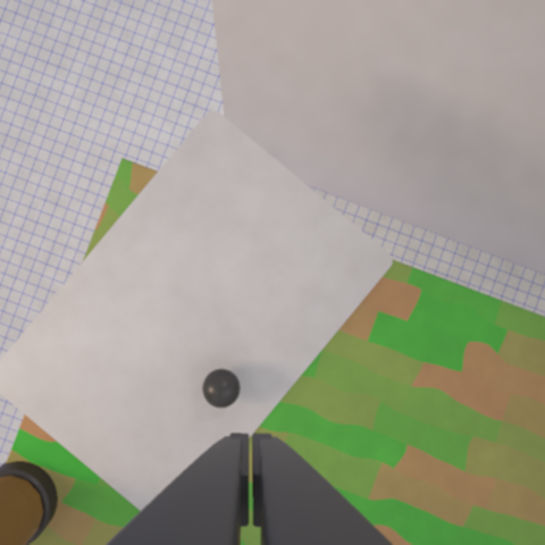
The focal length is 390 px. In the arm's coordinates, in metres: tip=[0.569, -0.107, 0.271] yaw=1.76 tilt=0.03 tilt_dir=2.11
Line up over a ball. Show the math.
Ball: at (221, 388)
Spot straight below the gripper: (243, 333)
Gap right in the image ≈ -0.023 m
Gap up in the image ≈ -0.054 m
Image right, in the arm's axes = (cos(yaw), sin(yaw)) = (cos(1.76), sin(1.76)) = (-0.188, 0.982)
Image up, in the arm's axes = (-sin(yaw), cos(yaw)) = (-0.982, -0.188)
Move = gap right × image right + gap up × image up = -0.023 × (-0.188, 0.982) + (-0.054) × (-0.982, -0.188) = (0.057, -0.012) m
New position = tip + move = (0.569, -0.107) + (0.057, -0.012) = (0.626, -0.119) m
Distance to move = √(0.057² + (-0.012)²) = 0.058 m
Lined up already (within 0.02 m)? 0.058 ≥ 0.02, so no
